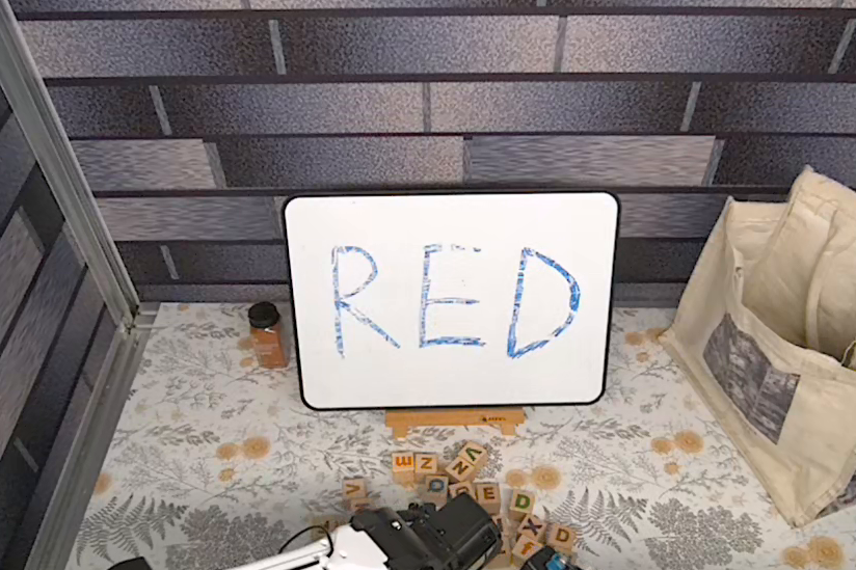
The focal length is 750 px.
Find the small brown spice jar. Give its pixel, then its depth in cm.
(268, 336), 110.0 cm
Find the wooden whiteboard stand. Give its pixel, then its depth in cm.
(400, 419), 104.7 cm
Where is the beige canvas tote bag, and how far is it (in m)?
(802, 320), 1.055 m
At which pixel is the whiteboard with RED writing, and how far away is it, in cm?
(400, 300), 97.9 cm
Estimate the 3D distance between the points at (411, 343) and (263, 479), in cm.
27.9
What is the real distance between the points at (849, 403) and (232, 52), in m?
0.850
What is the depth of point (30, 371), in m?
1.009
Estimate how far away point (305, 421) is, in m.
1.092
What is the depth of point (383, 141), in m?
1.053
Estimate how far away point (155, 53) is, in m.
0.944
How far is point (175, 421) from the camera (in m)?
1.096
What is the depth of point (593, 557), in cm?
96.1
